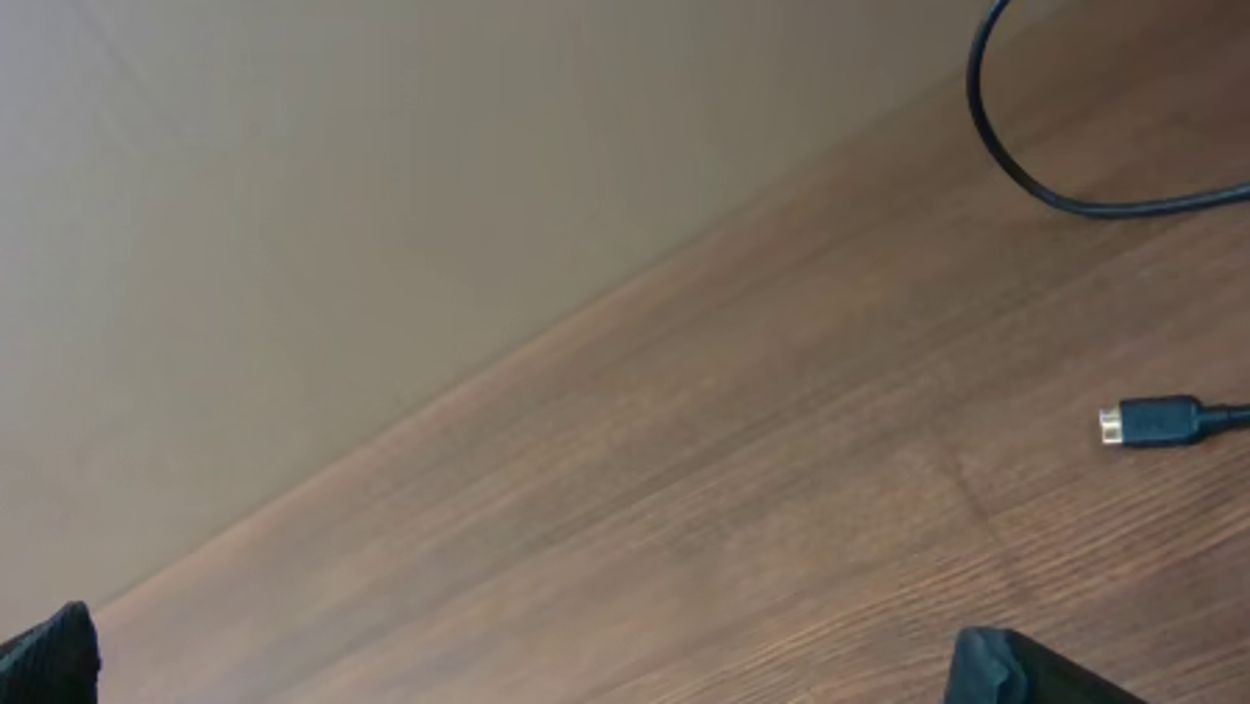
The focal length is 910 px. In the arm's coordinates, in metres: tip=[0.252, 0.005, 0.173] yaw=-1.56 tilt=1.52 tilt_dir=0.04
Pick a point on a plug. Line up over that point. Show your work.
Plug: pixel (1145, 424)
Going straight down, the gripper lands: below the image
Gap right in the image: about 0.115 m
Gap up in the image: about 0.174 m
Image right, in the arm's axes = (cos(yaw), sin(yaw)) = (cos(-1.56), sin(-1.56)) = (0.011, -1.000)
Image up, in the arm's axes = (-sin(yaw), cos(yaw)) = (1.000, 0.011)
Move = gap right * image right + gap up * image up = 0.115 * (0.011, -1.000) + 0.174 * (1.000, 0.011) = (0.175, -0.113) m
Target = tip + move = (0.252, 0.005) + (0.175, -0.113) = (0.427, -0.108) m
Length of the move = sqrt(0.175^2 + (-0.113)^2) = 0.208 m
Lined up before the move (within 0.02 m)? 0.208 >= 0.02, so no
